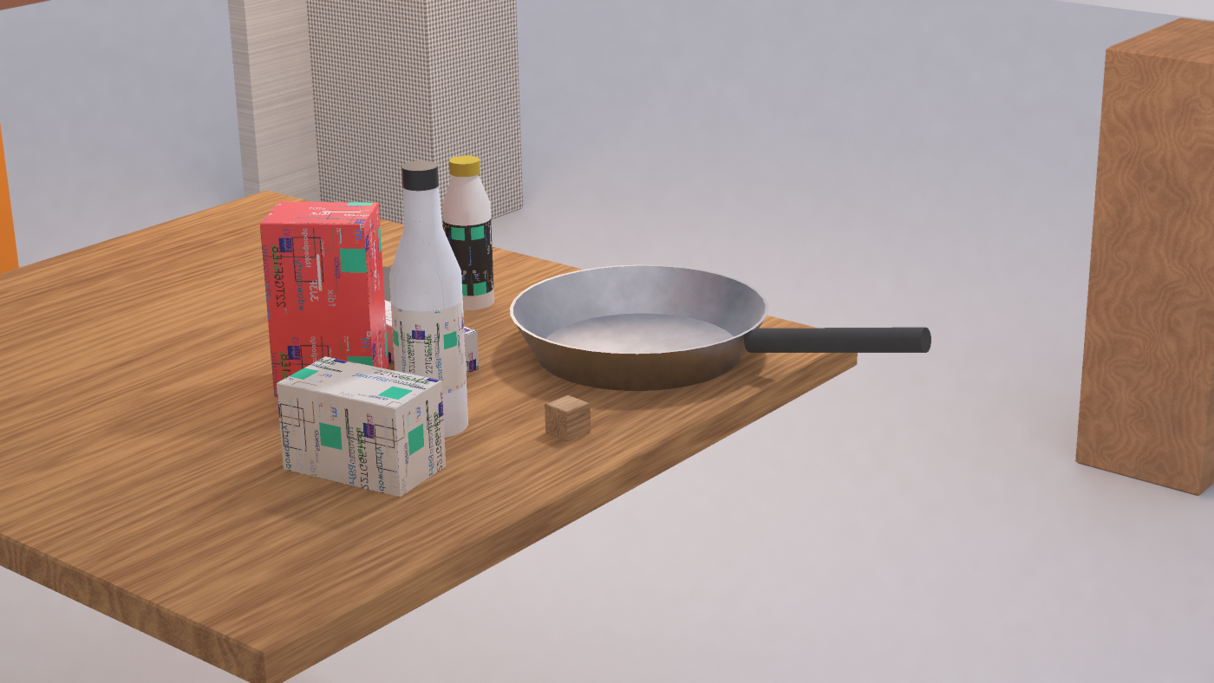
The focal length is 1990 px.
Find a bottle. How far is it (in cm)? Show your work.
Position in the image: (428, 296)
Endpoints: (391, 301), (462, 297)
Size in the image = sqrt((462 - 391)^2 + (301 - 297)^2) = 71 px
Actual size ≈ 5.9 cm
Distance from the camera = focal length * actual size / size in the image = 1990 * 5.9 / 71 = 165.4 cm
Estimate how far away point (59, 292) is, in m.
2.05
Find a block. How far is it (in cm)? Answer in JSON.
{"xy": [567, 418], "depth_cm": 166.7}
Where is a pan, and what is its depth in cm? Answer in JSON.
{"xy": [669, 323], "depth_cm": 192.2}
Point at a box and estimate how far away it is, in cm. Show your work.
Position in the image: (362, 426)
Endpoints: (278, 409), (444, 443)
Size in the image = sqrt((444 - 278)^2 + (443 - 409)^2) = 169 px
Actual size ≈ 13.6 cm
Distance from the camera = focal length * actual size / size in the image = 1990 * 13.6 / 169 = 160.1 cm
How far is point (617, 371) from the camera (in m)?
1.76
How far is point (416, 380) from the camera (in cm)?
160.4
